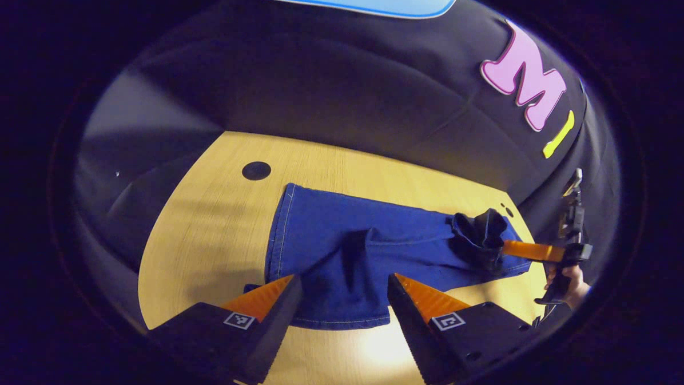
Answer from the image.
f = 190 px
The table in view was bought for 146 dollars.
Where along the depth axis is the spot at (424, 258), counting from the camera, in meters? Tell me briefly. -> Depth: 0.255 m.
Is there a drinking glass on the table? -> No, there is no drinking glass on the table.
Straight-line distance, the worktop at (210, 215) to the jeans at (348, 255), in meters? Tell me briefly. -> Around 0.212 m.
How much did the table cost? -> The table cost 146 dollars.
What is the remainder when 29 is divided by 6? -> The remainder is 5
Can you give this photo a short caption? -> Grippers handling blue denim on a table
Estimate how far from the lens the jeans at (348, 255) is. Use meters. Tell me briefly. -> Estimated at 0.231 m.
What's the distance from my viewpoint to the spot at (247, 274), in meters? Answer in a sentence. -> The depth is 0.181 m.
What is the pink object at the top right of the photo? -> It is a pink letter M.
